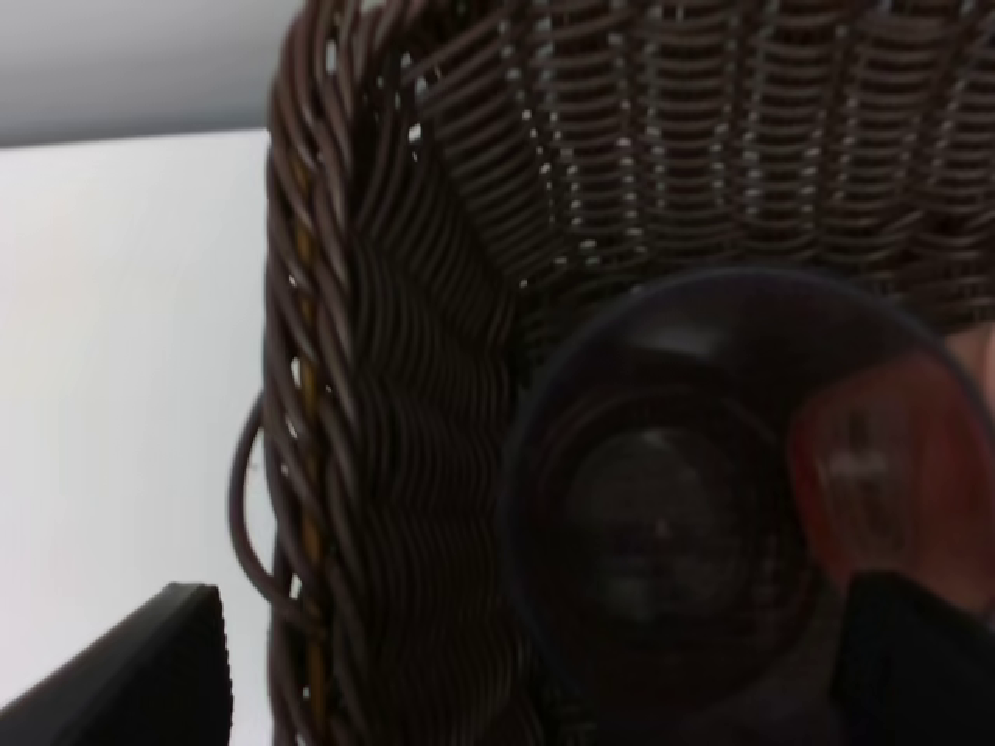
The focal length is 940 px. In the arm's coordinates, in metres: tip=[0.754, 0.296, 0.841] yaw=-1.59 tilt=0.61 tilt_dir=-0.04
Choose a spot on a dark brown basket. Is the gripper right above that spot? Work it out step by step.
Dark brown basket: at (492, 167)
Spot straight below the gripper: (513, 597)
Offset right in the picture ≈ -0.005 m
Offset up in the picture ≈ 0.088 m
Picture right, in the arm's axes = (cos(yaw), sin(yaw)) = (cos(-1.59), sin(-1.59)) = (-0.019, -1.000)
Picture up, in the arm's axes = (-sin(yaw), cos(yaw)) = (1.000, -0.019)
Move = offset right × picture right + offset up × picture up = -0.005 × (-0.019, -1.000) + 0.088 × (1.000, -0.019) = (0.088, 0.003) m
Target = tip + move = (0.754, 0.296) + (0.088, 0.003) = (0.842, 0.299) m
Length of the move = √(0.088² + 0.003²) = 0.088 m
Lined up (within 0.02 m)? 0.088 ≥ 0.02, so no
